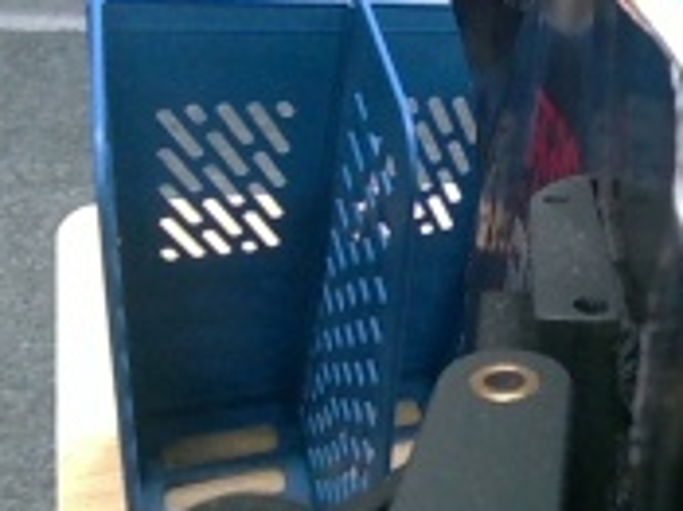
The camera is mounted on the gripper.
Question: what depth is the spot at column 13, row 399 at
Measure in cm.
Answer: About 116.1 centimeters from the camera.

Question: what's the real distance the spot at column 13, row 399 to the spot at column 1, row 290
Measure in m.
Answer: Straight line: 0.172 meters.

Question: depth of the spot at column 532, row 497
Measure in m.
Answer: That's 0.061 meters.

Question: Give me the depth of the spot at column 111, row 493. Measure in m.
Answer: About 0.461 meters.

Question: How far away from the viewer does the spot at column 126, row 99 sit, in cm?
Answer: That's 31.0 centimeters.

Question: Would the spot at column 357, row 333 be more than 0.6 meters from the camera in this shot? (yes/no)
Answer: no

